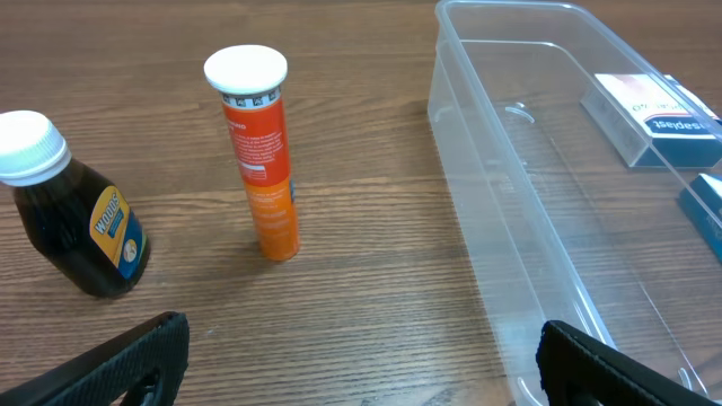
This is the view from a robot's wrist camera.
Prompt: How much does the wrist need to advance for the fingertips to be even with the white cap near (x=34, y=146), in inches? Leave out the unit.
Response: 3.1

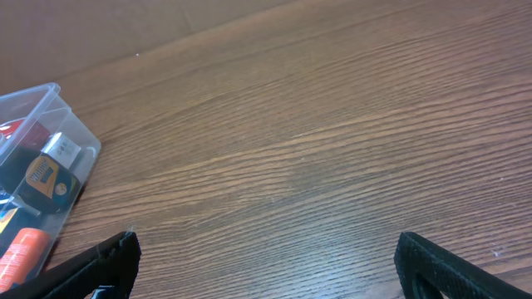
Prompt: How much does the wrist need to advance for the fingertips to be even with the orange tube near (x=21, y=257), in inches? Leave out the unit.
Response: 4.6

